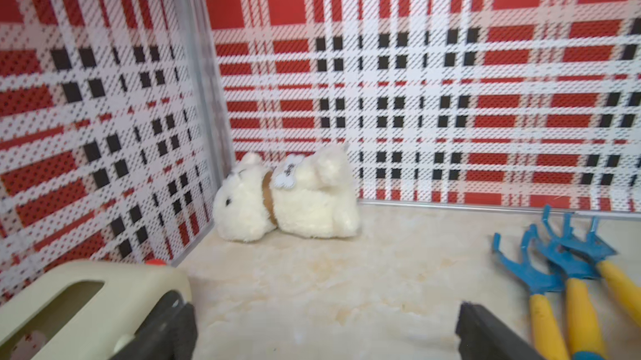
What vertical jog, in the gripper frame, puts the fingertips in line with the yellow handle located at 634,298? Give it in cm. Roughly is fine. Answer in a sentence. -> It's 16 centimetres down.
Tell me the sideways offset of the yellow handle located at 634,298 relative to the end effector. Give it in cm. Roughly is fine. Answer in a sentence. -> My estimate is 31 centimetres to the right.
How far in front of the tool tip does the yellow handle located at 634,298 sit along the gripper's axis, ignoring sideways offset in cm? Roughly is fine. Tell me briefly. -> 13 centimetres from the fingertips.
